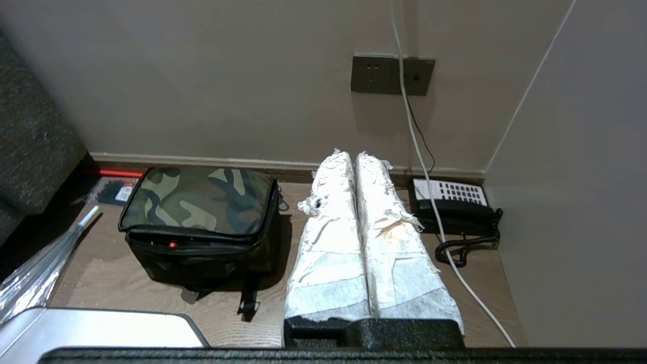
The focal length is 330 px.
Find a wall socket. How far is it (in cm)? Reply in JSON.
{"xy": [376, 70], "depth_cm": 73.4}
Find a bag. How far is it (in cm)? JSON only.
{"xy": [198, 220], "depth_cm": 70.6}
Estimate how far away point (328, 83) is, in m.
0.771
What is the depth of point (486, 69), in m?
0.721
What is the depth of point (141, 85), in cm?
80.9
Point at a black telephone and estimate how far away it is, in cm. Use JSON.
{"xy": [468, 218], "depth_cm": 86.6}
